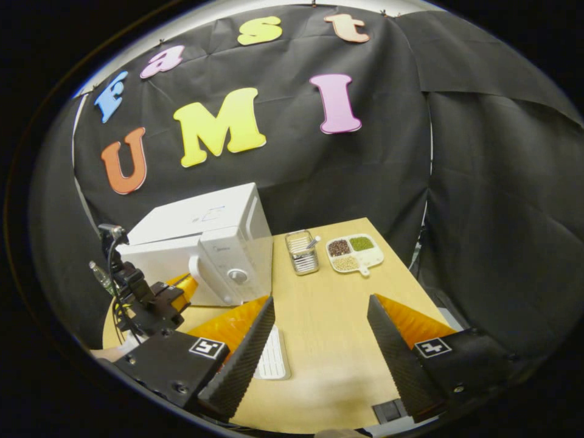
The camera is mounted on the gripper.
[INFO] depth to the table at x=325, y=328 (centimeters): 35.5
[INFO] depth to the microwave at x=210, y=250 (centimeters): 35.4
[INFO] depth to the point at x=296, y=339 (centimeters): 34.4
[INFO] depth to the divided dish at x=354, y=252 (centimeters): 55.1
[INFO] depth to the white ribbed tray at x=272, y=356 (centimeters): 29.9
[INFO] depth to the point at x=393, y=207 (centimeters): 81.7
